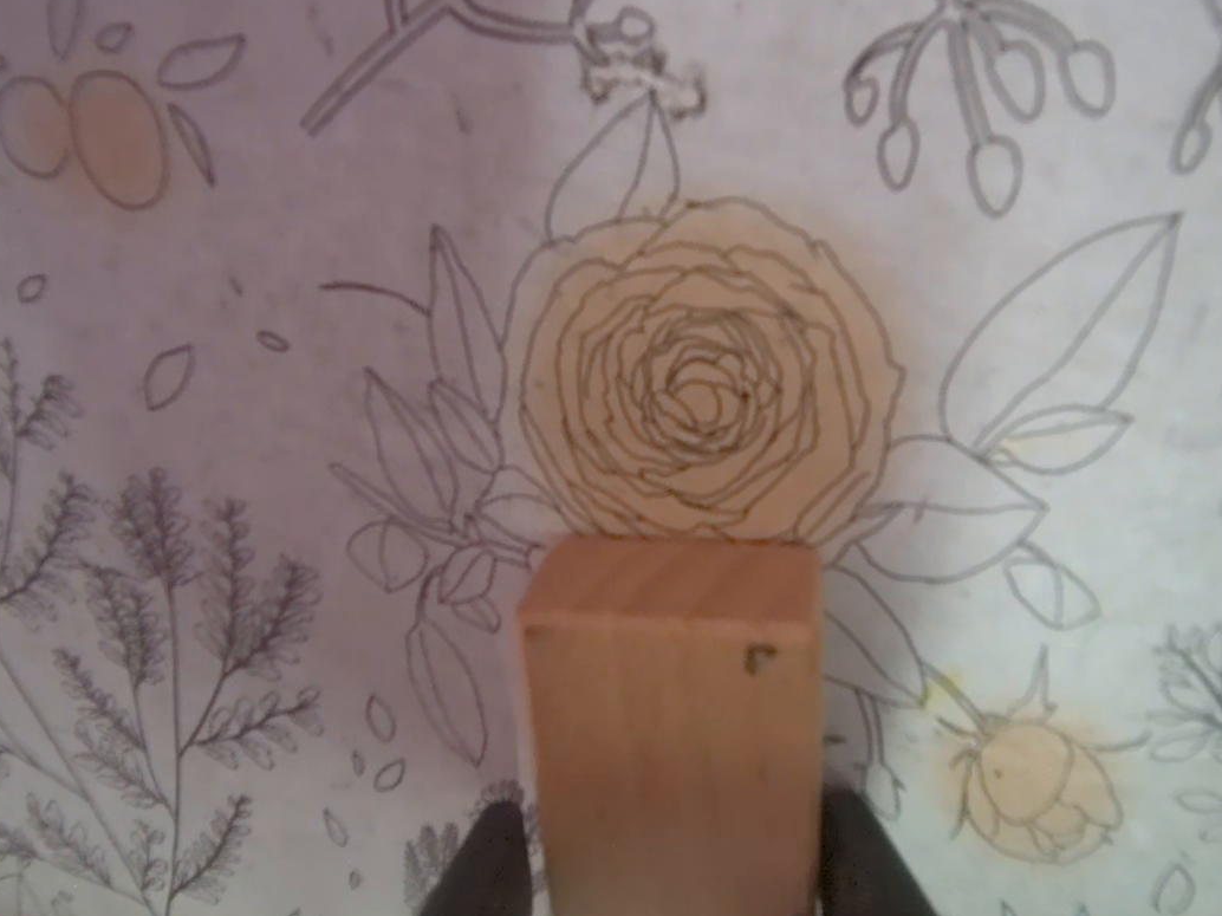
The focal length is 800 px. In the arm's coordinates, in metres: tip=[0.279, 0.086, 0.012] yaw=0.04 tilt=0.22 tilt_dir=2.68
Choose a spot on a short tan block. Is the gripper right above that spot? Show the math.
Short tan block: at (670, 746)
Spot straight below the gripper: (674, 852)
Error right in the image ≈ 0.001 m
Error up in the image ≈ 0.023 m
Image right, in the arm's axes = (cos(yaw), sin(yaw)) = (cos(0.04), sin(0.04)) = (0.999, 0.040)
Image up, in the arm's axes = (-sin(yaw), cos(yaw)) = (-0.040, 0.999)
Move = error right × image right + error up × image up = 0.001 × (0.999, 0.040) + 0.023 × (-0.040, 0.999) = (0.000, 0.023) m
New position = tip + move = (0.279, 0.086) + (0.000, 0.023) = (0.279, 0.109) m
Length of the move = √(0.000² + 0.023²) = 0.023 m
Lined up (within 0.02 m)? 0.023 ≥ 0.02, so no
